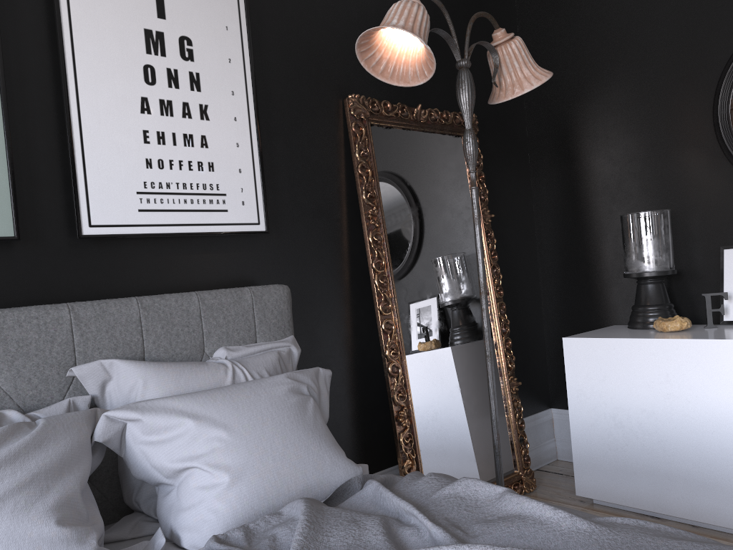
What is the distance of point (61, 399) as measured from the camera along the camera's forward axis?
2033 mm

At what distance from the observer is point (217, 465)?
1757 mm

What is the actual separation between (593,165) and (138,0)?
2.68 m

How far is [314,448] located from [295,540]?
57cm

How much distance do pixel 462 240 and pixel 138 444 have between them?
220 centimetres

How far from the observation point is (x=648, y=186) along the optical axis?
3.60 metres

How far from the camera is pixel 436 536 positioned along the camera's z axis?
143 cm

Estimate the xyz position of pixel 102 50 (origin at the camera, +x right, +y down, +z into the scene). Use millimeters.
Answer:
(-957, -860, 2302)

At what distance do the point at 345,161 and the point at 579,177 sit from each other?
5.33 feet

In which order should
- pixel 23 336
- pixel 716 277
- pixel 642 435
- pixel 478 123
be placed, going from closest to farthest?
1. pixel 23 336
2. pixel 642 435
3. pixel 716 277
4. pixel 478 123

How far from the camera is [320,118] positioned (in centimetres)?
302

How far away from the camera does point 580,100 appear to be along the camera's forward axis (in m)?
3.86

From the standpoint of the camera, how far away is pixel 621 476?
10.4 feet

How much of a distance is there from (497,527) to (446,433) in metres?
1.78

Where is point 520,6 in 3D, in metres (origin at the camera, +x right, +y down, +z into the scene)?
(1.00, -1.83, 4.12)

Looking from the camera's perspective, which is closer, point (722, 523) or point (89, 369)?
point (89, 369)

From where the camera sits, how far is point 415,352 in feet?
10.4

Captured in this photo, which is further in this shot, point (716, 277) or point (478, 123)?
point (478, 123)

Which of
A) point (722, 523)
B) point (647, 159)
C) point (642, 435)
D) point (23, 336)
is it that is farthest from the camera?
point (647, 159)

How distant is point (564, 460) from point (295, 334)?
221 centimetres

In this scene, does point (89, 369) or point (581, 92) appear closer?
point (89, 369)

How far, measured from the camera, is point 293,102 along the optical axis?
2.92 m

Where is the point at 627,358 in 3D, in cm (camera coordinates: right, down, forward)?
(127, 34, 309)
